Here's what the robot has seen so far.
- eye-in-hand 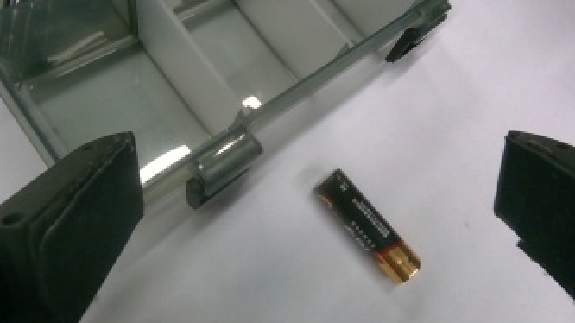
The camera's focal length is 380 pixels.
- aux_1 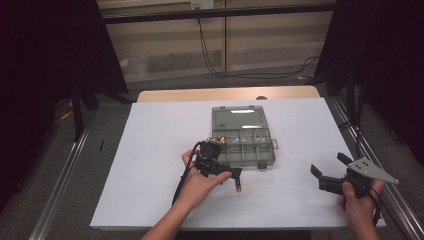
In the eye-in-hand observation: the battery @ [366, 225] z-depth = 14 cm
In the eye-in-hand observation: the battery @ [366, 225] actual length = 5 cm
